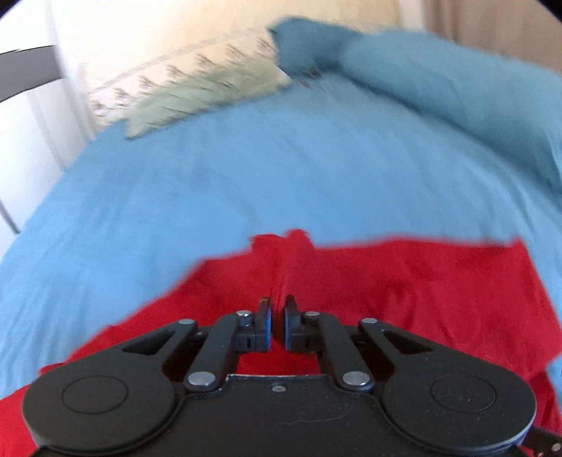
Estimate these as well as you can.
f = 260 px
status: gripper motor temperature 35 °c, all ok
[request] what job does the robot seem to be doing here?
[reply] handling or folding cloth on a bed
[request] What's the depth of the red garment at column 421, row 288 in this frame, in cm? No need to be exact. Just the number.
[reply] 20
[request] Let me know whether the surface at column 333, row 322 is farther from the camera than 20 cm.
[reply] No
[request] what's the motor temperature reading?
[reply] 35 °c
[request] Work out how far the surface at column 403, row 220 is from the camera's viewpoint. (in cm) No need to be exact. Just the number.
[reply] 28
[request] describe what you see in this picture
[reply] a black gripper is over a crumpled piece of red fabric on a bed with a blue cover, with pillows towards the back.
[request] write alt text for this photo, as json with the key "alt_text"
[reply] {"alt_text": "black gripper at a rumpled red cloth on a blue bedspread"}
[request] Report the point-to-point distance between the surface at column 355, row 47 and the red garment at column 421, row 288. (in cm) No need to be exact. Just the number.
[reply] 85
